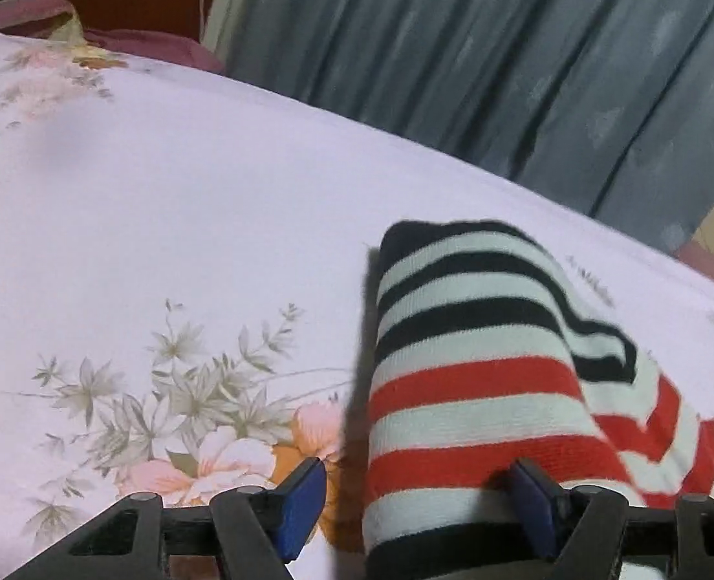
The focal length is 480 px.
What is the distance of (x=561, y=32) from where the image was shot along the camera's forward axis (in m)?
1.150

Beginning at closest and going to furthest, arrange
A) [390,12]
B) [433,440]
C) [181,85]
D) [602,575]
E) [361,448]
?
1. [602,575]
2. [433,440]
3. [361,448]
4. [181,85]
5. [390,12]

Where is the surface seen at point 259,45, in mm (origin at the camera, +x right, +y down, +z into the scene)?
(-305, -728, 1304)

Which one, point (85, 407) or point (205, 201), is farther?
point (205, 201)

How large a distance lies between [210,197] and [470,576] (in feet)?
0.881

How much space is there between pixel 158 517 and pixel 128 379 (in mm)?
114

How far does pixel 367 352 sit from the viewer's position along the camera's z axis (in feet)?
0.793

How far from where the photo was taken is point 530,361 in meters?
0.179

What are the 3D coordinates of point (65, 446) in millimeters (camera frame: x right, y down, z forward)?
(-111, 53, 153)

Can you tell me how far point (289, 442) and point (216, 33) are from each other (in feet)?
4.812

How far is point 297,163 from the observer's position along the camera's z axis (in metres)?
0.380

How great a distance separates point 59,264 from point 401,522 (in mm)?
208

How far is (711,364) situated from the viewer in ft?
1.223

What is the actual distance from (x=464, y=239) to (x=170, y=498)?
0.181m

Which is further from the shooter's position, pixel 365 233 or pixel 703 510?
pixel 365 233

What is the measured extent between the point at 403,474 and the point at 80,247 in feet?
0.675

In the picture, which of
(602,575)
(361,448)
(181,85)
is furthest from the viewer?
(181,85)

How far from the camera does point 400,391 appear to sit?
182 millimetres

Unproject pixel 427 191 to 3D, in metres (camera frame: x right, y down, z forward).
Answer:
(0.060, -0.087, 0.421)

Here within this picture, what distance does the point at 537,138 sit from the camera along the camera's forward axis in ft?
4.279

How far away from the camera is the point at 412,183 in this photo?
423 millimetres

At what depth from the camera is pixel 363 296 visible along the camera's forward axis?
10.82 inches

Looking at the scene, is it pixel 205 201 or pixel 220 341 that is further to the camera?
pixel 205 201
